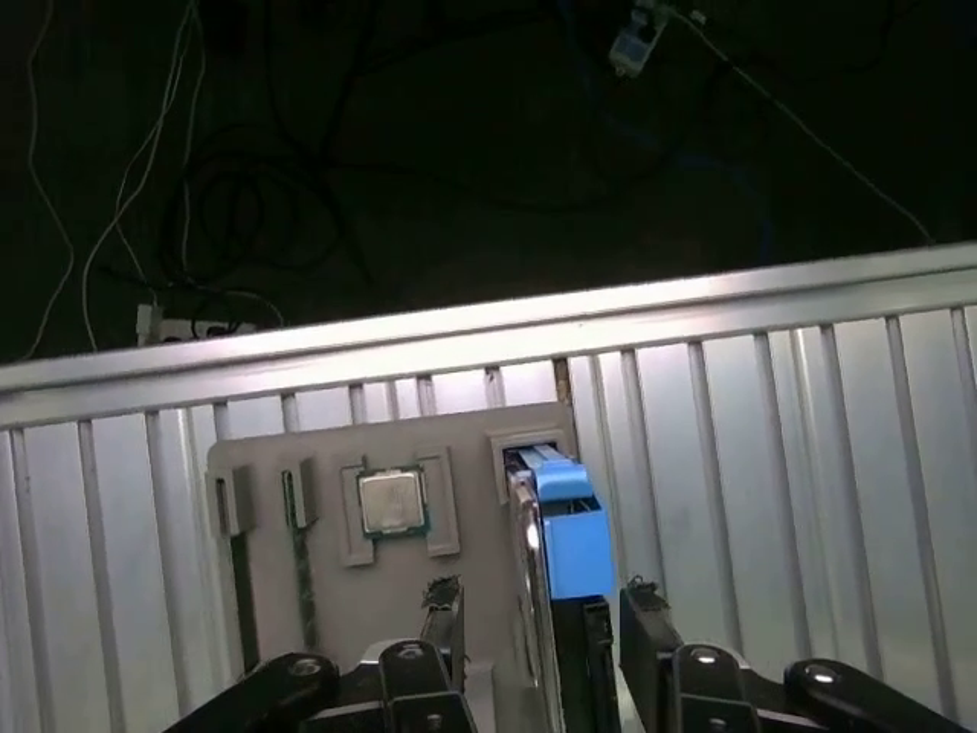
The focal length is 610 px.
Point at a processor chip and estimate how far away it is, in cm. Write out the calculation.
Pixel: (391, 495)
Opposite edges: (360, 506), (424, 498)
Span in the image = sqrt((424 - 360)^2 + (506 - 498)^2) = 64 px
Actual span ≈ 3.5 cm
Depth = focal length * actual span / span in the image = 610 * 3.5 / 64 = 33.4 cm
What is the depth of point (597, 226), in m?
1.18
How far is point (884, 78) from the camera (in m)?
1.19
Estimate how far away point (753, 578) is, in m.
0.35
